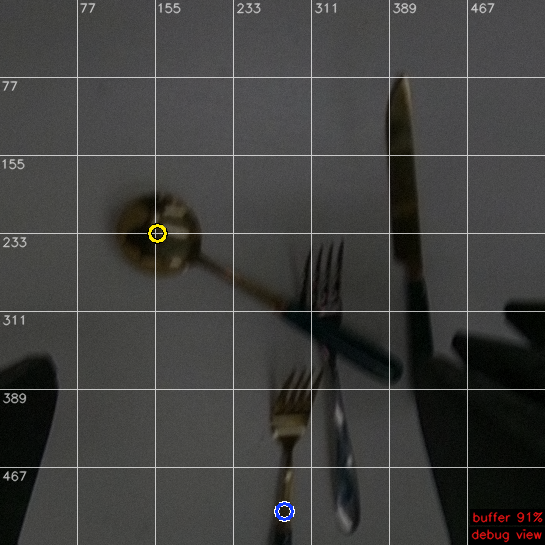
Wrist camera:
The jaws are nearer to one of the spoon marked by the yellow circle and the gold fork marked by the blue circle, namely the spoon.
